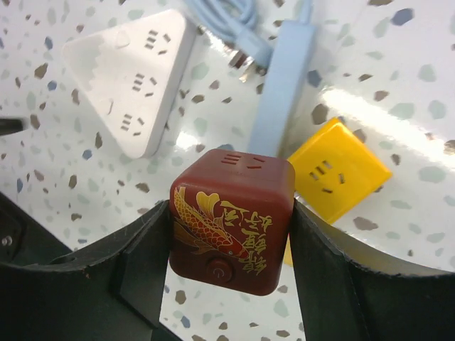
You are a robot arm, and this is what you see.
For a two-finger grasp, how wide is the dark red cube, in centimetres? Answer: 5.4 cm, roughly.
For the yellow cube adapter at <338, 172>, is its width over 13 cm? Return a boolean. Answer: False
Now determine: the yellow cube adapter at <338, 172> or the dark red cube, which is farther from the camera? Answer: The yellow cube adapter is the farther one.
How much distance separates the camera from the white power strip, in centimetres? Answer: That's 27.0 cm.
